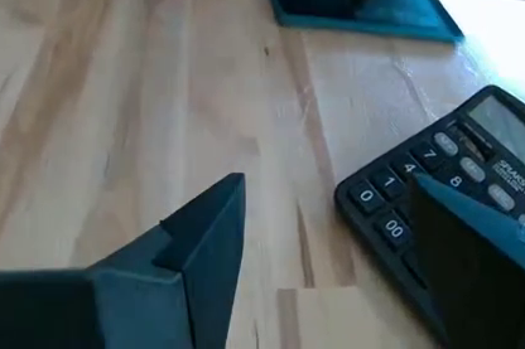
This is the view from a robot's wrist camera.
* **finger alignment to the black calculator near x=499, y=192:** right 10.7 cm, down 6.5 cm
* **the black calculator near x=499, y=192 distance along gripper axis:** 11.1 cm
